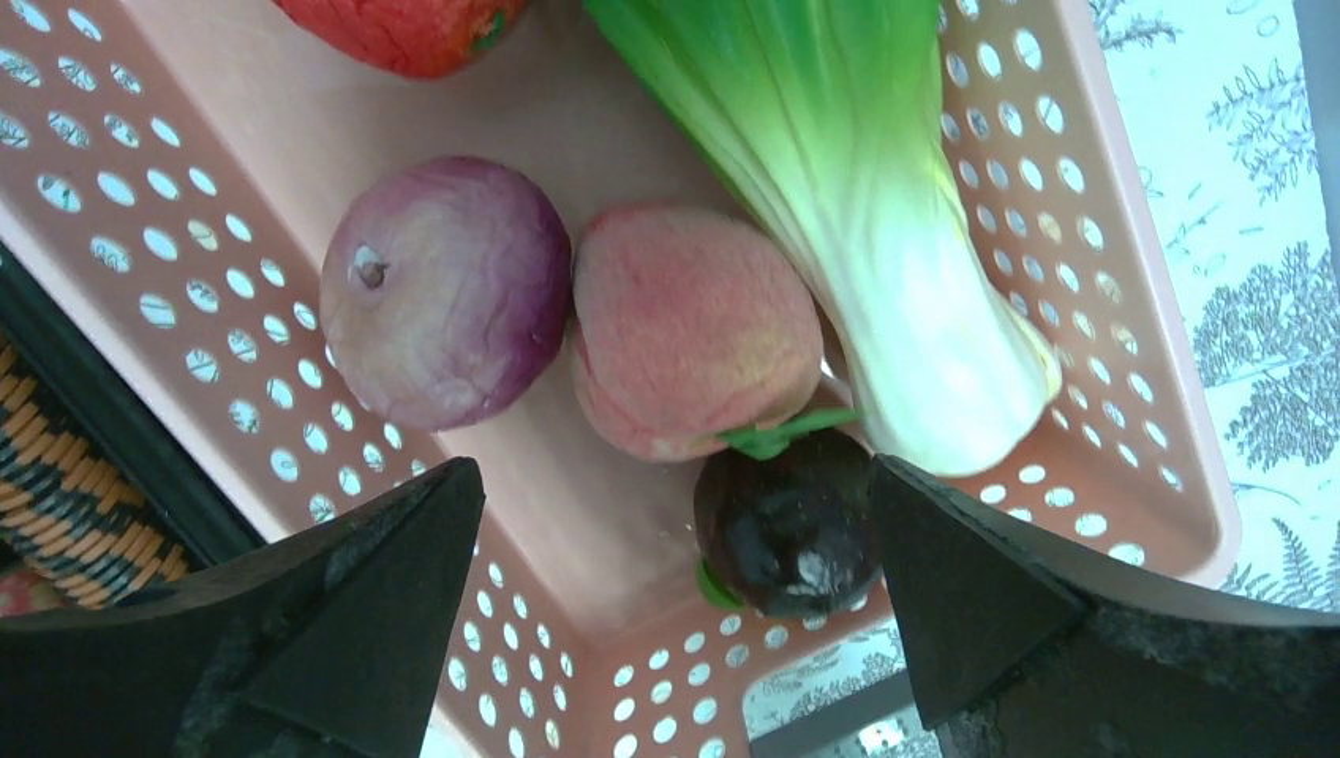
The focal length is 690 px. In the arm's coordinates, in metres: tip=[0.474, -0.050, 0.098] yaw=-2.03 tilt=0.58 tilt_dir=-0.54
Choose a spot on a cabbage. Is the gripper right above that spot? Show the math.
Cabbage: at (794, 82)
Spot straight below the gripper: (669, 434)
Gap right in the picture ≈ 0.029 m
Gap up in the picture ≈ 0.080 m
Picture right, in the arm's axes = (cos(yaw), sin(yaw)) = (cos(-2.03), sin(-2.03)) = (-0.443, -0.896)
Picture up, in the arm's axes = (-sin(yaw), cos(yaw)) = (0.896, -0.443)
Move = gap right · picture right + gap up · picture up = 0.029 · (-0.443, -0.896) + 0.080 · (0.896, -0.443) = (0.059, -0.061) m
Target = tip + move = (0.474, -0.050) + (0.059, -0.061) = (0.533, -0.111) m
Distance to move = √(0.059² + (-0.061)²) = 0.085 m
Lined up (within 0.02 m)? 0.085 ≥ 0.02, so no
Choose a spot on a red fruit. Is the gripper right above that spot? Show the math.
Red fruit: at (416, 38)
Spot straight below the gripper: (669, 434)
Gap right in the picture ≈ -0.057 m
Gap up in the picture ≈ 0.093 m
Picture right, in the arm's axes = (cos(yaw), sin(yaw)) = (cos(-2.03), sin(-2.03)) = (-0.443, -0.896)
Picture up, in the arm's axes = (-sin(yaw), cos(yaw)) = (0.896, -0.443)
Move = gap right · picture right + gap up · picture up = -0.057 · (-0.443, -0.896) + 0.093 · (0.896, -0.443) = (0.109, 0.010) m
Target = tip + move = (0.474, -0.050) + (0.109, 0.010) = (0.583, -0.040) m
Distance to move = √(0.109² + 0.010²) = 0.109 m
Lined up (within 0.02 m)? 0.109 ≥ 0.02, so no
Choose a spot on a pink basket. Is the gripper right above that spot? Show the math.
Pink basket: at (198, 133)
Spot straight below the gripper: (669, 434)
Gap right in the picture ≈ -0.133 m
Gap up in the picture ≈ 0.076 m
Picture right, in the arm's axes = (cos(yaw), sin(yaw)) = (cos(-2.03), sin(-2.03)) = (-0.443, -0.896)
Picture up, in the arm's axes = (-sin(yaw), cos(yaw)) = (0.896, -0.443)
Move = gap right · picture right + gap up · picture up = -0.133 · (-0.443, -0.896) + 0.076 · (0.896, -0.443) = (0.127, 0.086) m
Target = tip + move = (0.474, -0.050) + (0.127, 0.086) = (0.601, 0.036) m
Distance to move = √(0.127² + 0.086²) = 0.153 m
Lined up (within 0.02 m)? 0.153 ≥ 0.02, so no
